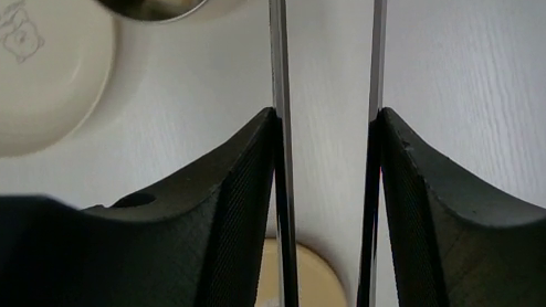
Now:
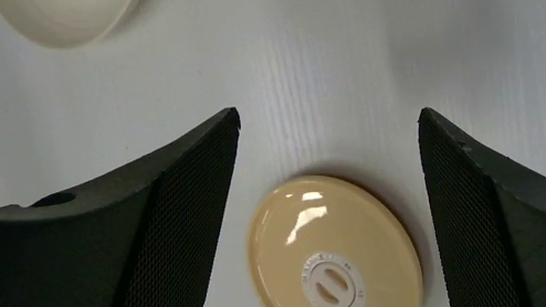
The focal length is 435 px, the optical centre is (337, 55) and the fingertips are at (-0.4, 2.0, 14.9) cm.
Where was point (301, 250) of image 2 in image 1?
[260, 296]
